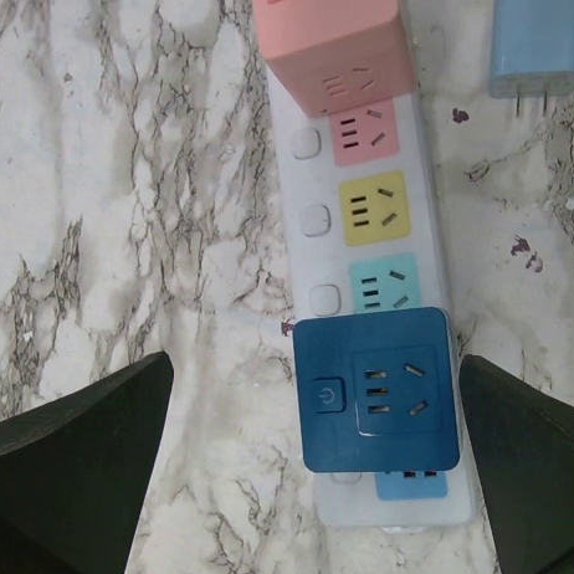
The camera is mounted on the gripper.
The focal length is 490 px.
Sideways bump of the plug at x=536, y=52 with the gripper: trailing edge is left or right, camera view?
Left
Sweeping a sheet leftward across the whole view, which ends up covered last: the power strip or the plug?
The power strip
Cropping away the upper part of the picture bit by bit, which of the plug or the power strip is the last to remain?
The power strip
